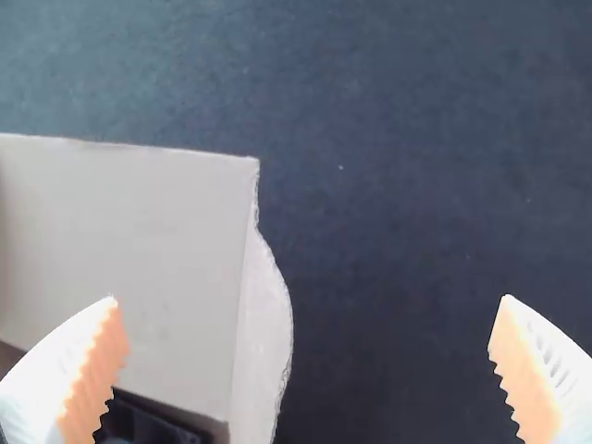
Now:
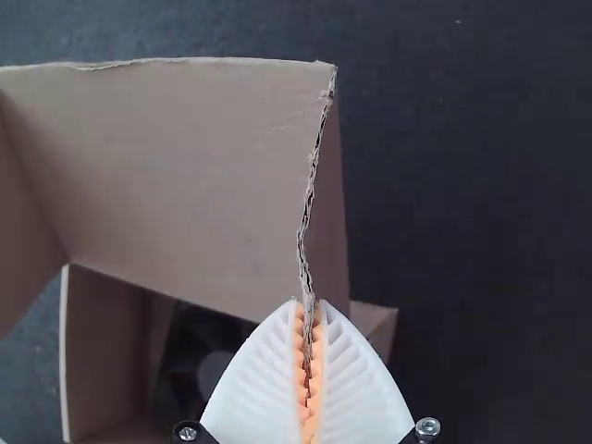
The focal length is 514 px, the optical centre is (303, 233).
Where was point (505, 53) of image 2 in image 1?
[380, 196]
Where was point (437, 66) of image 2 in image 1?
[318, 208]
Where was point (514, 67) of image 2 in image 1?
[387, 209]
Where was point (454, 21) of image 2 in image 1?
[337, 167]
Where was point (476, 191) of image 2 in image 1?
[346, 315]
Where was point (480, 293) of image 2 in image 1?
[349, 401]
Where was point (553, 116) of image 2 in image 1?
[420, 249]
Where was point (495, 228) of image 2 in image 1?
[362, 346]
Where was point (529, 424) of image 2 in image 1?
out of view
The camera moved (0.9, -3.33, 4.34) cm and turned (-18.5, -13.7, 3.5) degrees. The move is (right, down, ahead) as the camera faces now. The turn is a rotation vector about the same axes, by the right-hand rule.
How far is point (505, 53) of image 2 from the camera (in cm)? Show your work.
Match in image 1: (380, 196)
Lens distortion: too large to triangulate
Depth by eye ≈ 26.8 cm
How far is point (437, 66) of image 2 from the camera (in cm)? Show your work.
Match in image 1: (318, 208)
Lens distortion: too large to triangulate
Depth by eye ≈ 28.3 cm
